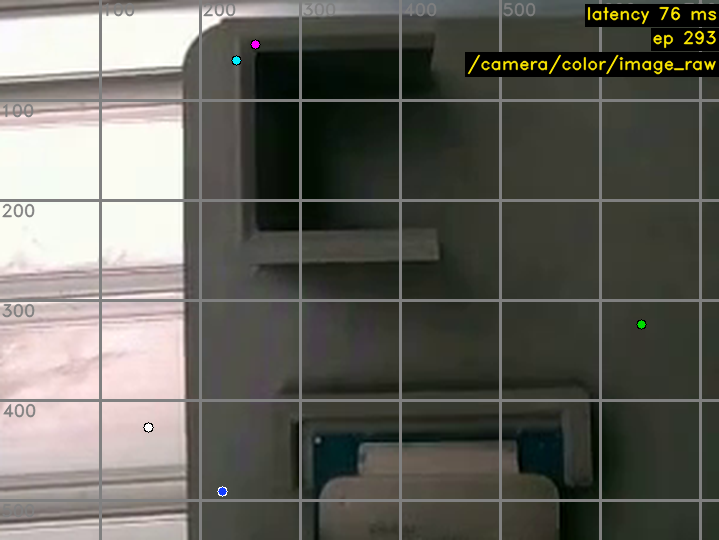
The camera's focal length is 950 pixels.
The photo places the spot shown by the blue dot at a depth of 18.4 cm.
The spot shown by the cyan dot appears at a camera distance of 14.5 cm.
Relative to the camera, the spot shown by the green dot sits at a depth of 18.1 cm.
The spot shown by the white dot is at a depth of 19.1 cm.
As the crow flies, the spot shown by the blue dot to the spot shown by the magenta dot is 8.7 cm.
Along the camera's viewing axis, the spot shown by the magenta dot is 14.5 cm out.
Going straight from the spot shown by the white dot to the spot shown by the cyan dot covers 8.2 cm.
